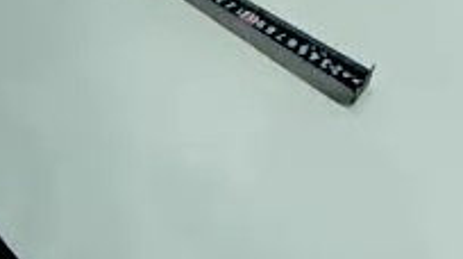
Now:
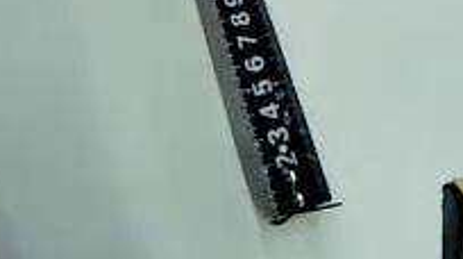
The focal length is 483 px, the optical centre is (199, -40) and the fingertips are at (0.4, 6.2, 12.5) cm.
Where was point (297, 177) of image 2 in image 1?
[347, 73]
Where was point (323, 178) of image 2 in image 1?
[359, 65]
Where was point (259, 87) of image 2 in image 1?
[302, 48]
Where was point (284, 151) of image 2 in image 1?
[333, 67]
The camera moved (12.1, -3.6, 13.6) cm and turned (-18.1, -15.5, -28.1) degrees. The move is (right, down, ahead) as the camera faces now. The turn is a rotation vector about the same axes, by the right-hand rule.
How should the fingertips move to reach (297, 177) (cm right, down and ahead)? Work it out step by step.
Match in image 1: (347, 73)
Lens distortion: significant, but it mostly cancels in the depth
With the camera's turn undone = (347, 73) rotated by (18.1, 15.5, 28.1) degrees = (449, 20)
Parallax in y = 20 − 177 = -157 px
Pixels from centre = 20 − (-40) = 60 px
Depth = (focal length × move down − pixels from centre × move ahead) ÷ parallax = (483 × (-3.6) − 60 × 13.6) ÷ (-157) = (-1738.8 − 816) ÷ (-157) = -2554.8 ÷ (-157) = 16.3 cm
Right of the camera ≈ 3.6 cm
Down from the camera ≈ 8.0 cm
Offset = (right, down, depth) − fingertips = (3.6, 8.0, 16.3) − (0.4, 6.2, 12.5) = (3.2, 1.8, 3.8) cm
Between the fingers? no
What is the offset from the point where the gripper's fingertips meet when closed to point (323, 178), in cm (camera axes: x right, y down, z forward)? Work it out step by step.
Match in image 1: (359, 65)
Lens distortion: significant, but it mostly cancels in the depth
With the camera's turn undone = (359, 65) rotated by (18.1, 15.5, 28.1) degrees = (466, 20)
Parallax in y = 20 − 178 = -158 px
Pixels from centre = 20 − (-40) = 60 px
Depth = (focal length × move down − pixels from centre × move ahead) ÷ parallax = (483 × (-3.6) − 60 × 13.6) ÷ (-158) = (-1738.8 − 816) ÷ (-158) = -2554.8 ÷ (-158) = 16.2 cm
Right of the camera ≈ 4.6 cm
Down from the camera ≈ 8.0 cm
Offset = (right, down, depth) − fingertips = (4.6, 8.0, 16.2) − (0.4, 6.2, 12.5) = (4.2, 1.8, 3.7) cm
Between the fingers? no
